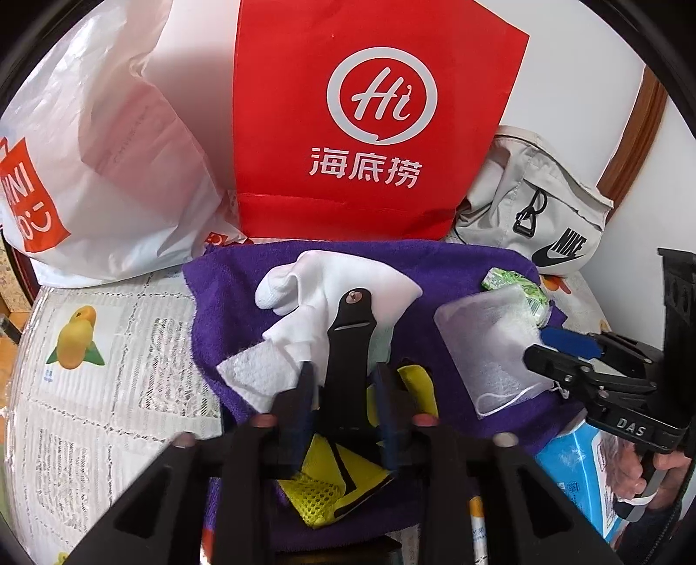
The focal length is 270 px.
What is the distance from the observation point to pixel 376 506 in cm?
12.0

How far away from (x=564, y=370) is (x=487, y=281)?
5.36 inches

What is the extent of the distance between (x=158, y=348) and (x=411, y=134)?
0.862 ft

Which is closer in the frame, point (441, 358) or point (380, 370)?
point (380, 370)

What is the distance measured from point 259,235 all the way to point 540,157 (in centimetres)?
33.0

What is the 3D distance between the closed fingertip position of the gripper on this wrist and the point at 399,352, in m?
0.088

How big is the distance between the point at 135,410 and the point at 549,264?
1.626ft

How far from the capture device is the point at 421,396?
138mm

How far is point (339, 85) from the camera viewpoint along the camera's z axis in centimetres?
14.5

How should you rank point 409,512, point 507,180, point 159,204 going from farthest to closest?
point 507,180
point 159,204
point 409,512

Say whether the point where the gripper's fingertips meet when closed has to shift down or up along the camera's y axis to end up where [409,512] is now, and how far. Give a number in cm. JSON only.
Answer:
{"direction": "down", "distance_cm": 8.2}

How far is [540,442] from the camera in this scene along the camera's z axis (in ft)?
0.467

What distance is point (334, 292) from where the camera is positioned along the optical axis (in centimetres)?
16.2

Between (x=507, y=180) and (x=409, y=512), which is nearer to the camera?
(x=409, y=512)

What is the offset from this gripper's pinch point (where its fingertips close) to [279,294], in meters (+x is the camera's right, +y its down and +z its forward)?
(-0.040, -0.040, 0.034)

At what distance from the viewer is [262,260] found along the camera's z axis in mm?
198

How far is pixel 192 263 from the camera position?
18.2 centimetres

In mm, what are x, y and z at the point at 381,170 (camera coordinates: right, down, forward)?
(33, -113, 208)

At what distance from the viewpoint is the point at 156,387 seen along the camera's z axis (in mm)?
152

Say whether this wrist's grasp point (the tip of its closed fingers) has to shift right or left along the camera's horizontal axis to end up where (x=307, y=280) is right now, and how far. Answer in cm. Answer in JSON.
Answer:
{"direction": "left", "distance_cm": 2.1}

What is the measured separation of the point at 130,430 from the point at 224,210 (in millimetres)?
216

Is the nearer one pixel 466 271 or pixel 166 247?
pixel 166 247

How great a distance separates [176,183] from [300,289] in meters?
0.135

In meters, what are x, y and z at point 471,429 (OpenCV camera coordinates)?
(0.100, 0.100, 0.175)

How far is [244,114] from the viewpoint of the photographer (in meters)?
0.156

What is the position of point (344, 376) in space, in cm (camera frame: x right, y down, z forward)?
(0.0, 3.4, 12.0)

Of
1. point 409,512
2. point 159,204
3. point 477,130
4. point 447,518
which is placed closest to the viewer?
point 447,518
